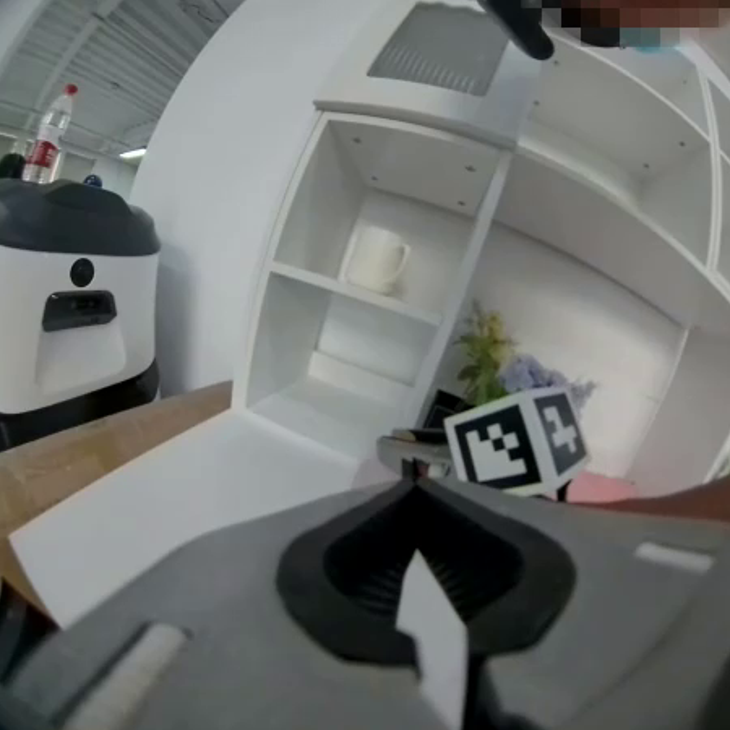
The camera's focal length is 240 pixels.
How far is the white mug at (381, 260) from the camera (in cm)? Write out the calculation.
Actual size ≈ 8.1 cm
Opposite edges: (352, 251), (403, 268)
Apparent size = √((403 − 352)² + (268 − 251)²) = 54 px
Depth = focal length × actual size ÷ apparent size = 240 × 8.1 ÷ 54 = 36.0 cm
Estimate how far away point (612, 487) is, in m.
0.498
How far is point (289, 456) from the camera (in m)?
0.328
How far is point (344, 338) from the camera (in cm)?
57.7
